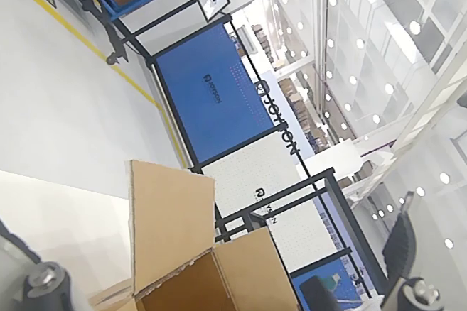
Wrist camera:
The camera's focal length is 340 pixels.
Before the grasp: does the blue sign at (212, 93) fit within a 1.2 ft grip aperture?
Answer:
nope
